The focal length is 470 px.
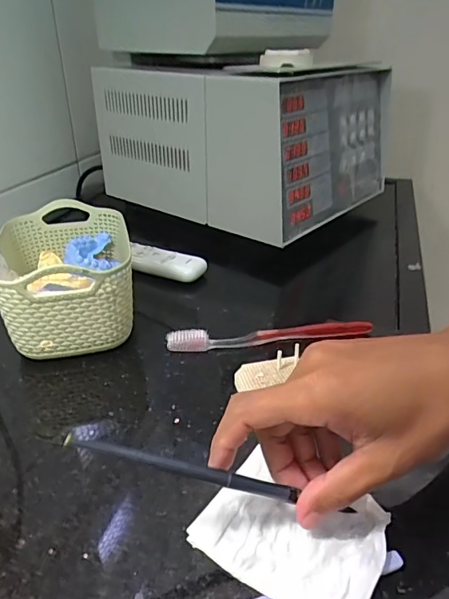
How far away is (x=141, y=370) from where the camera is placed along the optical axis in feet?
1.303

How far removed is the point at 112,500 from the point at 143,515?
0.93 inches

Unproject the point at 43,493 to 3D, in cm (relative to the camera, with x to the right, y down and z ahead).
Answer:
(-11.2, 12.1, 28.9)

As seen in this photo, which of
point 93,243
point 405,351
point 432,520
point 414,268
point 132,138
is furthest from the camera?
point 132,138

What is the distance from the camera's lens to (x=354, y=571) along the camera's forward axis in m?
0.238

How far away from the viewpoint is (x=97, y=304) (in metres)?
0.381

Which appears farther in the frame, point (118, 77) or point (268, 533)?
point (118, 77)

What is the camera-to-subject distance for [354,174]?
2.386 ft

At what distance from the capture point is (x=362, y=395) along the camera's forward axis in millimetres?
224

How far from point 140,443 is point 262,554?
0.114 metres

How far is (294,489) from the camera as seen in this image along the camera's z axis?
258 millimetres

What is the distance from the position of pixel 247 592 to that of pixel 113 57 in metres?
0.744

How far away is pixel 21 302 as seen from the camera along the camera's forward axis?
1.196ft

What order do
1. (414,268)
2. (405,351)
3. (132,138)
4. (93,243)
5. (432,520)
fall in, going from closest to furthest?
(405,351)
(432,520)
(93,243)
(414,268)
(132,138)

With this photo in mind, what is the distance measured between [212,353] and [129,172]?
0.426 m

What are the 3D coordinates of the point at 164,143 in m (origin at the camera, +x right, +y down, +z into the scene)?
(-0.084, -0.220, 0.657)

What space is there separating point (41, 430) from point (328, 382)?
0.220 m

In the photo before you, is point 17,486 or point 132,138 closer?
point 17,486

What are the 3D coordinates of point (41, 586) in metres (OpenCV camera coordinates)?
(-0.094, 0.148, 0.240)

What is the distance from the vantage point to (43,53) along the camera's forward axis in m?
0.826

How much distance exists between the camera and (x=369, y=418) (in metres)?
0.225

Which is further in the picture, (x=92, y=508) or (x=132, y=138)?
(x=132, y=138)

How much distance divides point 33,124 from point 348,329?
76.7cm
